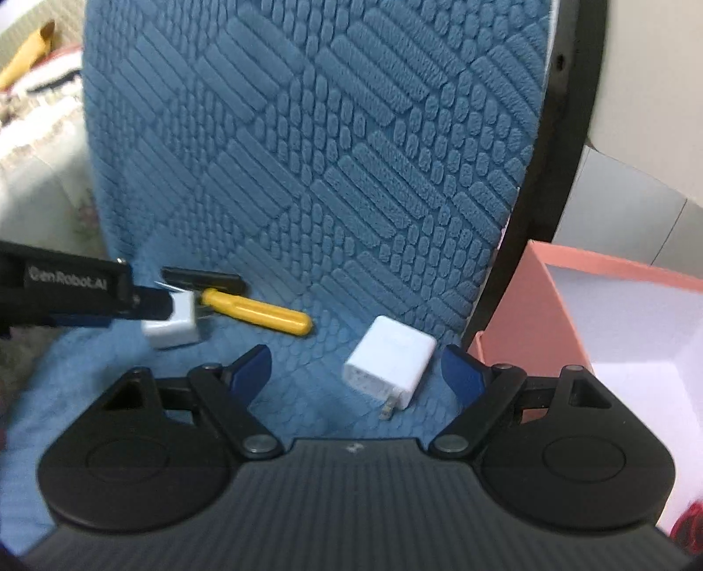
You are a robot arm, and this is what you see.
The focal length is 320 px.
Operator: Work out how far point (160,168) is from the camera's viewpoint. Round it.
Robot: 9 in
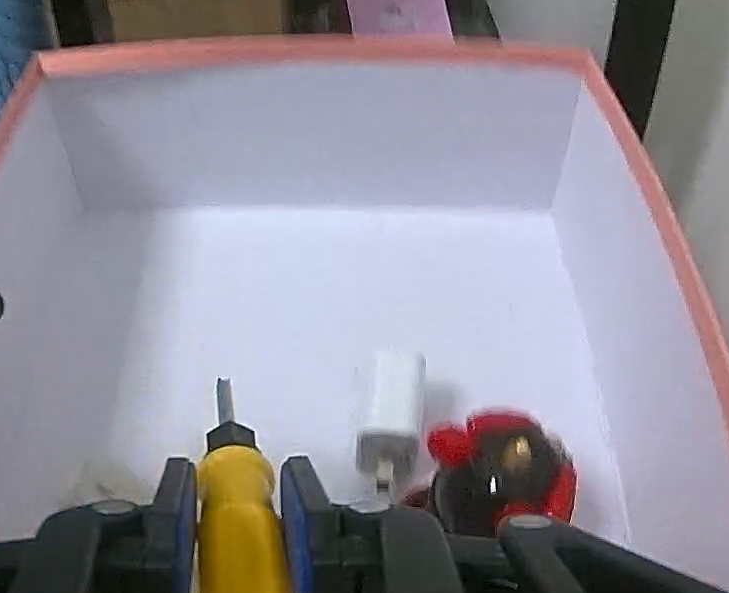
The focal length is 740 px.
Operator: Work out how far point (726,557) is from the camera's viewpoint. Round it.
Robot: 9 in
